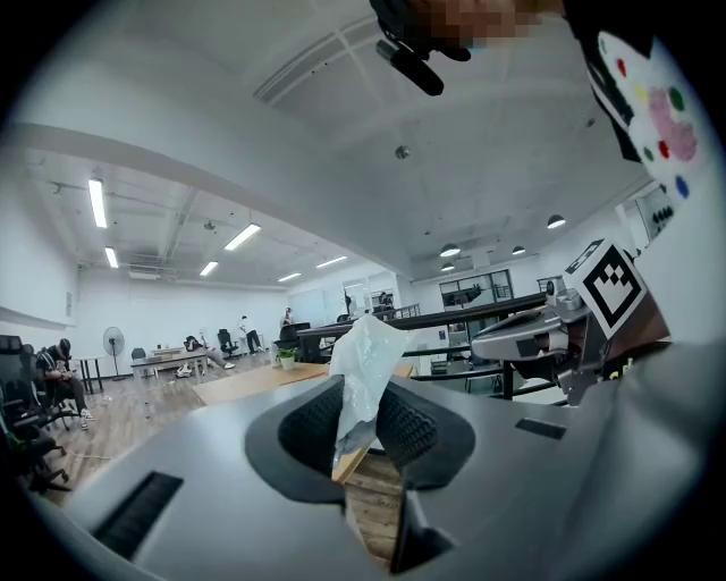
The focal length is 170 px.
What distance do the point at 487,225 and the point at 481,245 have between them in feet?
3.162

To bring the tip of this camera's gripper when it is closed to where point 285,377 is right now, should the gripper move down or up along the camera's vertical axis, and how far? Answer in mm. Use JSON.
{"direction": "down", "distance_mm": 527}

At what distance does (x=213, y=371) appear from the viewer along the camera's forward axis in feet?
12.203

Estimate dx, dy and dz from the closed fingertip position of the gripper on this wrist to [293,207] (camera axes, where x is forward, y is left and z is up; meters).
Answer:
(1.461, 0.709, 0.911)

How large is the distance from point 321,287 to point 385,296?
254.7 centimetres

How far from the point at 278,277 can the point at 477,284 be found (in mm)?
8447

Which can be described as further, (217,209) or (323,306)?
(323,306)

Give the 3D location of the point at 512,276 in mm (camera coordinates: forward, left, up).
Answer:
(6103, -6631, 652)

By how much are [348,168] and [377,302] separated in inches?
176.73

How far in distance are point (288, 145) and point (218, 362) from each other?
562.2 centimetres

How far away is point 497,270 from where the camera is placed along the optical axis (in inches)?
248.76

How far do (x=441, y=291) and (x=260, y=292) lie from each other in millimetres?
7539

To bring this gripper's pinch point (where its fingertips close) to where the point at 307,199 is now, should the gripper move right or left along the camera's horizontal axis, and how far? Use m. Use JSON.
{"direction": "left", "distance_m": 0.635}

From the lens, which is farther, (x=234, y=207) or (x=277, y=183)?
(x=234, y=207)

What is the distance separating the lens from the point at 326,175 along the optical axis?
2.192 meters

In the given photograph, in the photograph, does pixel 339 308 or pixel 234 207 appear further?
pixel 339 308

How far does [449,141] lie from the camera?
223.5cm

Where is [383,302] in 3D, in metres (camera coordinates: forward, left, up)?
(6.191, -0.805, -0.418)

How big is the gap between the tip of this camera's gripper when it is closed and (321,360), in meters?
1.487

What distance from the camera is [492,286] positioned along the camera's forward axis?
6331mm

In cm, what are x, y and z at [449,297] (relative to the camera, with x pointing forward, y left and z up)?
(673.0, -370.0, -29.0)

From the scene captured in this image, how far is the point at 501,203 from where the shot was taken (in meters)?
4.187

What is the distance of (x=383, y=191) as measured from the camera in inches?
140.09

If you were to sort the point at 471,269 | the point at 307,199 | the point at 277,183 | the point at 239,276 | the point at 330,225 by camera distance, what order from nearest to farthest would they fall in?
the point at 277,183 < the point at 307,199 < the point at 330,225 < the point at 239,276 < the point at 471,269

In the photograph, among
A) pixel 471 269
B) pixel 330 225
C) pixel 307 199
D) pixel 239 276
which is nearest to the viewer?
pixel 307 199

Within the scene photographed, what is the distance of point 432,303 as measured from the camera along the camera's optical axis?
22.471 ft

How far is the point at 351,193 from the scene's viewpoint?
9.323 ft
